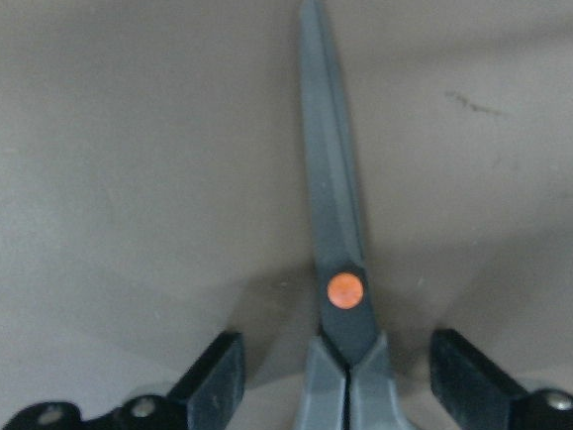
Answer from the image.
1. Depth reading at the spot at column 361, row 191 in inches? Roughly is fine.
5 in
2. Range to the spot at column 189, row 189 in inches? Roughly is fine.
5 in
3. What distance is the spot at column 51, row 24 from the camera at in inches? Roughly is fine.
5 in
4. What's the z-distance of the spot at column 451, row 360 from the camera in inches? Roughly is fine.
5 in
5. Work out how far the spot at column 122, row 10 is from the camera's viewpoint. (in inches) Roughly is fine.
5 in
